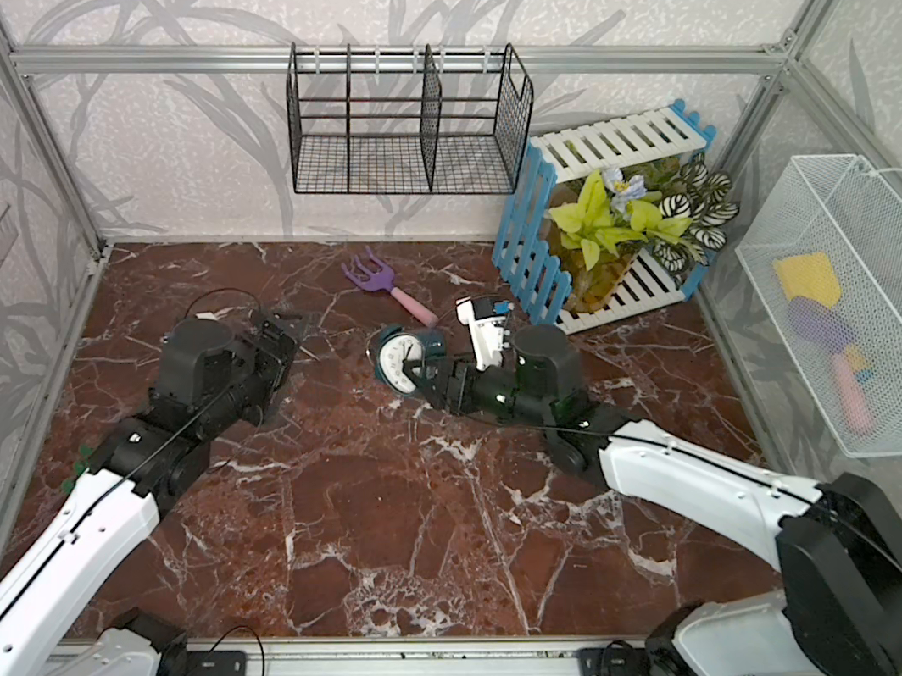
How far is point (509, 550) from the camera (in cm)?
85.7
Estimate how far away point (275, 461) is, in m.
0.94
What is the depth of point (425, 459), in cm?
94.2
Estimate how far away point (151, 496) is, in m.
0.51
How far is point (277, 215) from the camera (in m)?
1.23
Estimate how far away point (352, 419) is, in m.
0.99
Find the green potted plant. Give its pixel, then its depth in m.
(670, 213), 0.899 m
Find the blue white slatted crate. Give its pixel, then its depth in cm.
(527, 249), 103.8 cm
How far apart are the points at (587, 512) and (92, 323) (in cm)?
87.4
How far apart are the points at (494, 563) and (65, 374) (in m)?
0.75
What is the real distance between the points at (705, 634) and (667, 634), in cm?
6.0
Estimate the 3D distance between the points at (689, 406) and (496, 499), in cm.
36.6
